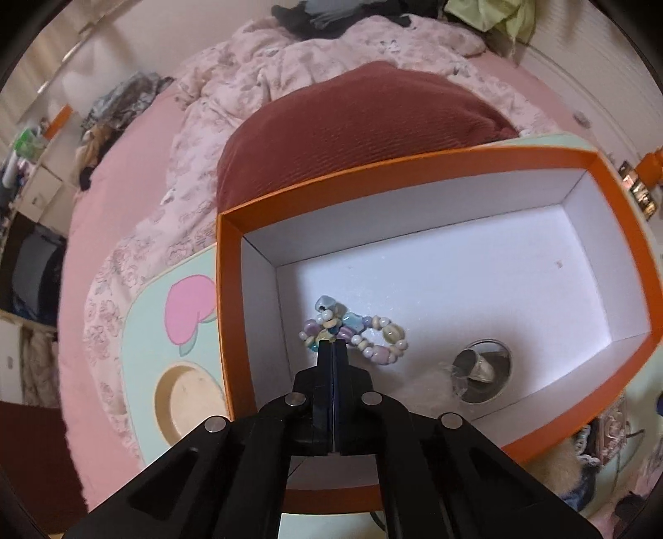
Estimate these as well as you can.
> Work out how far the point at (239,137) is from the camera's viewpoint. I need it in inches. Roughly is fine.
8 inches
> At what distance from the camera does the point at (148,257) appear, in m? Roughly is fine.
0.25 metres
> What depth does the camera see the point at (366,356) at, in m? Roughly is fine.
0.14 metres
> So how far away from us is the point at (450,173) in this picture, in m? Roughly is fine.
0.11 metres
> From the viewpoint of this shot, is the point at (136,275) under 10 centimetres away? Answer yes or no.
no
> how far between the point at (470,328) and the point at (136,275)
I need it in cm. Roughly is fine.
33 centimetres
